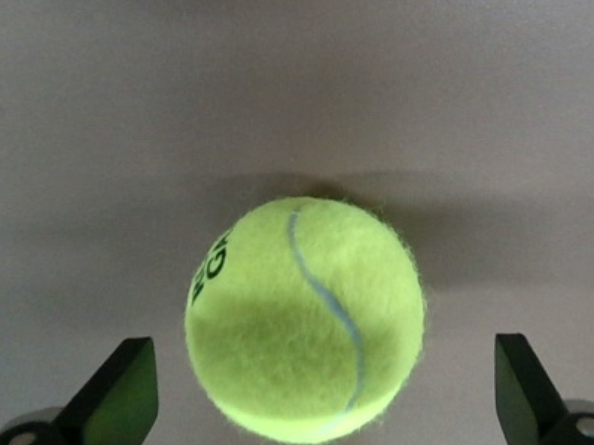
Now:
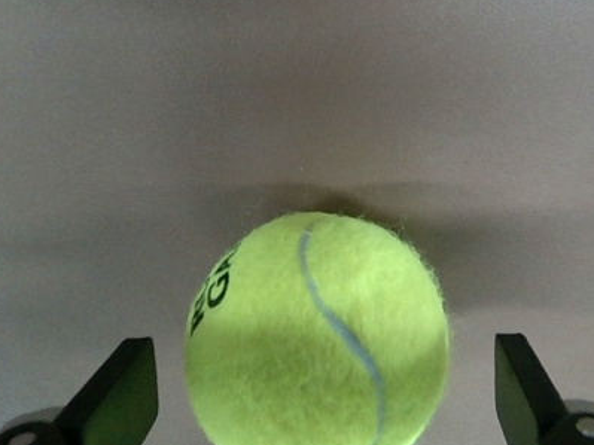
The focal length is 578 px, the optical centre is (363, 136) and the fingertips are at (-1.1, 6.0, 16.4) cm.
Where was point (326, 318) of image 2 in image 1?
[311, 285]
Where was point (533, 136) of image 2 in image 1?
[501, 128]
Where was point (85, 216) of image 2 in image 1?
[95, 204]
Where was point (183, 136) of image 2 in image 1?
[184, 130]
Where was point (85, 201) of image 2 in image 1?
[95, 190]
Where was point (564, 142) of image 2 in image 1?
[530, 133]
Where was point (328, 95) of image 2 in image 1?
[315, 92]
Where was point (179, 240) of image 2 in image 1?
[180, 225]
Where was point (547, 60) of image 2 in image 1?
[511, 59]
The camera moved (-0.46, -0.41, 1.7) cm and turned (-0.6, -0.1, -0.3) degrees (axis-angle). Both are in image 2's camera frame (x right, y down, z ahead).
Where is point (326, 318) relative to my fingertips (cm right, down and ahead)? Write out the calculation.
Match in image 1: (311, 285)
Lens distortion: small
Corrected for the turn = (311, 285) rotated by (0.6, 0.1, 0.3) degrees = (311, 278)
Disparity in y = 278 - 318 = -40 px
Pixels from centre = 278 - 136 = 142 px
Depth = (focal length * move down - pixels from centre * move ahead) / disparity = (578 * (-0.41) - 142 * 1.7) / (-40) = (-236.98 - 241.4) / (-40) = -478.38 / (-40) = 12.0 cm
Right of the camera = (x - centre x) * depth / focal length = (326 - 363) * 12.0 / 578 = -0.8 cm
Down from the camera = (y - centre y) * depth / focal length = (318 - 136) * 12.0 / 578 = 3.8 cm
From the fingertips = (right, down, depth) - fingertips = (-0.8, 3.8, 12.0) - (-1.1, 6.0, 16.4) = (0.3, -2.2, -4.4) cm
Between the fingers? no
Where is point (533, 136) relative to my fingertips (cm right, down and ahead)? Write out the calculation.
Match in image 1: (501, 128)
Lens distortion: small
Corrected for the turn = (501, 128) rotated by (0.6, 0.1, 0.3) degrees = (502, 123)
Disparity in x = 502 - 533 = -31 px
Pixels from centre = 502 - 363 = 139 px
Depth = (focal length * move right - pixels from centre * move ahead) / disparity = (578 * (-0.46) - 139 * 1.7) / (-31) = (-265.88 - 236.3) / (-31) = -502.18 / (-31) = 16.2 cm
Right of the camera = (x - centre x) * depth / focal length = (533 - 363) * 16.2 / 578 = 4.8 cm
Down from the camera = (y - centre y) * depth / focal length = (136 - 136) * 16.2 / 578 = 0.0 cm
From the fingertips = (right, down, depth) - fingertips = (4.8, 0.0, 16.2) - (-1.1, 6.0, 16.4) = (5.9, -6.0, -0.2) cm
Between the fingers? no
